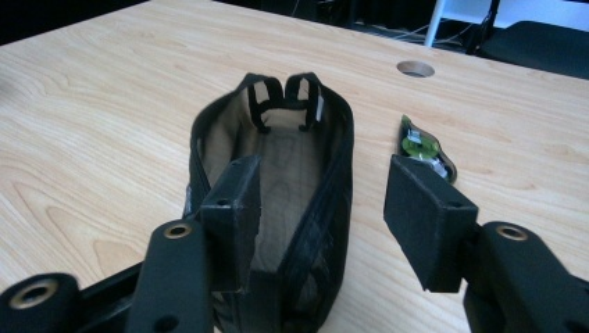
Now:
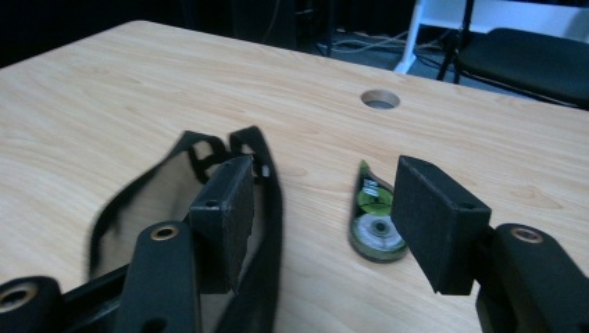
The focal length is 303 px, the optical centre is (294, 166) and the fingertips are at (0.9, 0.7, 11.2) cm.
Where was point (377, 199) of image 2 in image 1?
[420, 145]
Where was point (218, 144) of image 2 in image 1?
[276, 88]
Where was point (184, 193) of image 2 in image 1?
[243, 132]
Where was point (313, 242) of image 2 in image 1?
[361, 179]
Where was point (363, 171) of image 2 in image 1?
[405, 124]
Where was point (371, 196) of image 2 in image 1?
[414, 143]
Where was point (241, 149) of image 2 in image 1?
[297, 93]
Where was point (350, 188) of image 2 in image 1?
[392, 138]
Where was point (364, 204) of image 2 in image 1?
[409, 148]
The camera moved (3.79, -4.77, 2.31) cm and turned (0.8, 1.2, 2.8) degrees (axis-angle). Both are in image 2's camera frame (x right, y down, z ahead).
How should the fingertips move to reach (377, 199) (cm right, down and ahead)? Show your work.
In image 1: (420, 145)
Lens distortion: small
Corrected for the turn = (420, 145) rotated by (-0.8, -1.2, -2.8) degrees = (411, 143)
Shift in y = 143 − 199 = -56 px
Pixels from centre = 143 − 166 = -23 px
Depth = (focal length × move down − pixels from centre × move ahead) ÷ shift = (303 × (-4.77) − (-23) × 2.31) ÷ (-56) = (-1445.31 − (-53.13)) ÷ (-56) = -1392.18 ÷ (-56) = 24.9 cm
Right of the camera = (x − centre x) × depth ÷ focal length = (377 − 294) × 24.9 ÷ 303 = 6.8 cm
Down from the camera = (y − centre y) × depth ÷ focal length = (199 − 166) × 24.9 ÷ 303 = 2.7 cm
From the fingertips = (right, down, depth) − fingertips = (6.8, 2.7, 24.9) − (0.9, 0.7, 11.2) = (5.9, 2.0, 13.7) cm
Between the fingers? no
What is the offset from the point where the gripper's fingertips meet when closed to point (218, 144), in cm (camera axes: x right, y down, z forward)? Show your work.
In image 1: (276, 88)
Lens distortion: small
Corrected for the turn = (276, 88) rotated by (-0.8, -1.2, -2.8) degrees = (266, 93)
Shift in y = 93 − 144 = -51 px
Pixels from centre = 93 − 166 = -73 px
Depth = (focal length × move down − pixels from centre × move ahead) ÷ shift = (303 × (-4.77) − (-73) × 2.31) ÷ (-51) = (-1445.31 − (-168.63)) ÷ (-51) = -1276.68 ÷ (-51) = 25.0 cm
Right of the camera = (x − centre x) × depth ÷ focal length = (218 − 294) × 25.0 ÷ 303 = -6.3 cm
Down from the camera = (y − centre y) × depth ÷ focal length = (144 − 166) × 25.0 ÷ 303 = -1.8 cm
From the fingertips = (right, down, depth) − fingertips = (-6.3, -1.8, 25.0) − (0.9, 0.7, 11.2) = (-7.2, -2.5, 13.8) cm
Between the fingers? no
